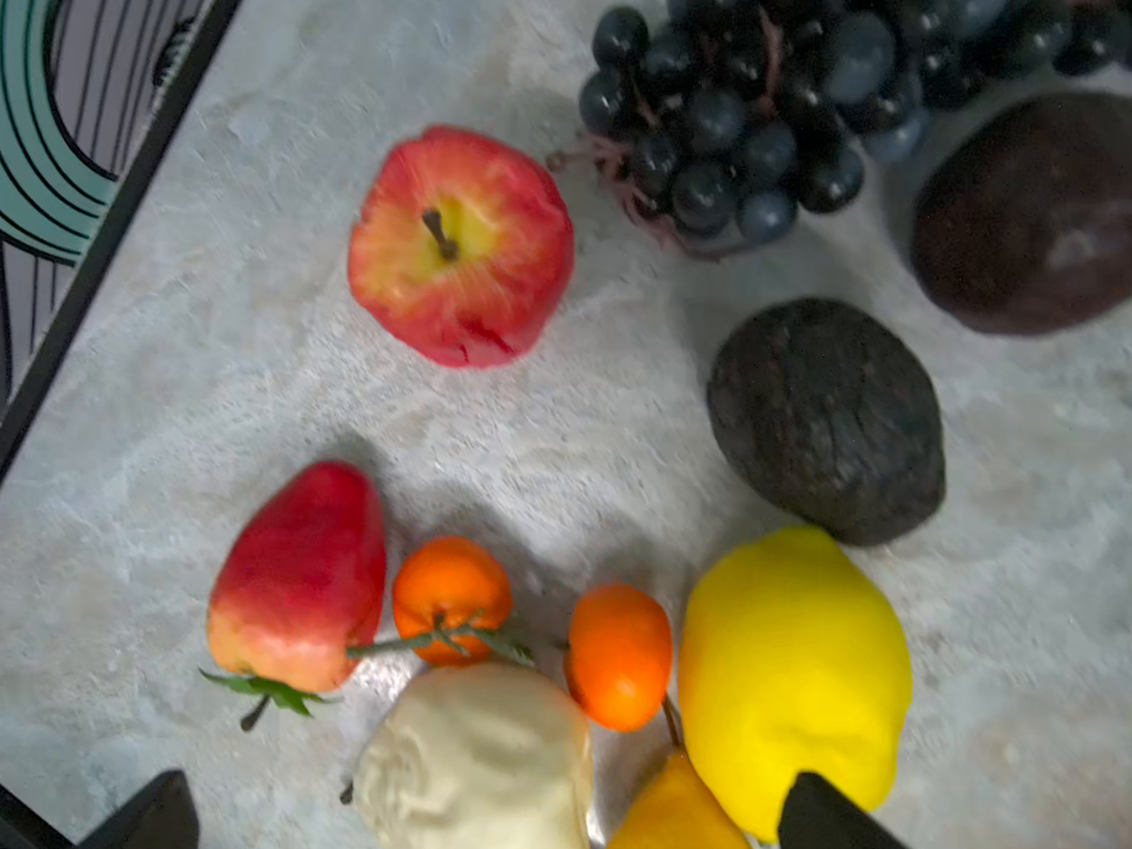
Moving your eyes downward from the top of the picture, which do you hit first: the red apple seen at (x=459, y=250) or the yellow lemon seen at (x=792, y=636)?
The red apple.

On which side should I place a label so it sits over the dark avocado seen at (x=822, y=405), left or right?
Right.

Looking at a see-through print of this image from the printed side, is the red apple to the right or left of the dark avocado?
Left.

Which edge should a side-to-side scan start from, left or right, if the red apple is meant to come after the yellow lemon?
Right.

